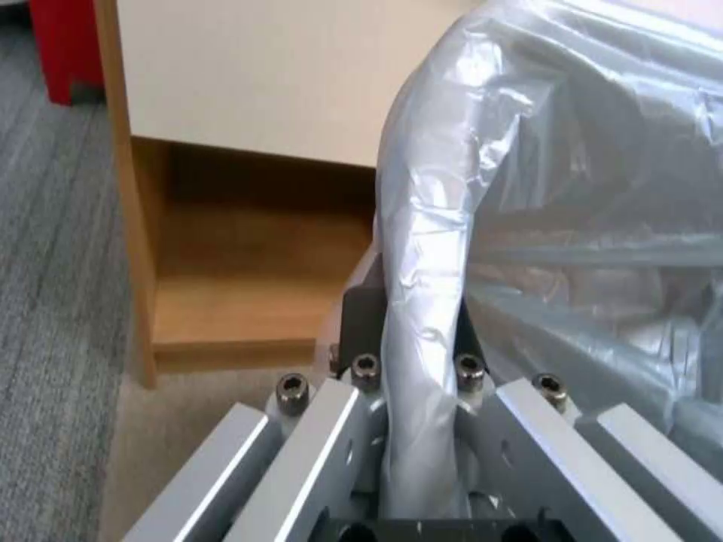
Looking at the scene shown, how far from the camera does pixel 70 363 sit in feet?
1.48

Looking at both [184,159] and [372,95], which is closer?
[372,95]

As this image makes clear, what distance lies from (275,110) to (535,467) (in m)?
0.27

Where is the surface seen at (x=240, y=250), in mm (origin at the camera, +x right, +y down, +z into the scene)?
(-179, -23, 541)

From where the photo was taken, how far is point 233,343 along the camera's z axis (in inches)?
18.05

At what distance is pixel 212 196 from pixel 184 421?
10.26 inches

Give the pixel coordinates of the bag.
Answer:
(421, 248)

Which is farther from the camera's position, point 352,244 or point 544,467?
point 352,244

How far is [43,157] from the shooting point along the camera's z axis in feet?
2.00

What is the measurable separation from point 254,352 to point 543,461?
460 mm

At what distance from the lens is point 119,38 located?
23.8cm

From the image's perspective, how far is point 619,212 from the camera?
0.511ft

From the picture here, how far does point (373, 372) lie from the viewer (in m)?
0.10

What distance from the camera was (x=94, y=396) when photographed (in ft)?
1.44

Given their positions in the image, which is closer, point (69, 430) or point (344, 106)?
point (344, 106)

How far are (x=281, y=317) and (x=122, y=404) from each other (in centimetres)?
20.2

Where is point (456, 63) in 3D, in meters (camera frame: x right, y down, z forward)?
(0.027, -0.046, 0.109)

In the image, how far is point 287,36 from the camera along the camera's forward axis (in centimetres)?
26.0
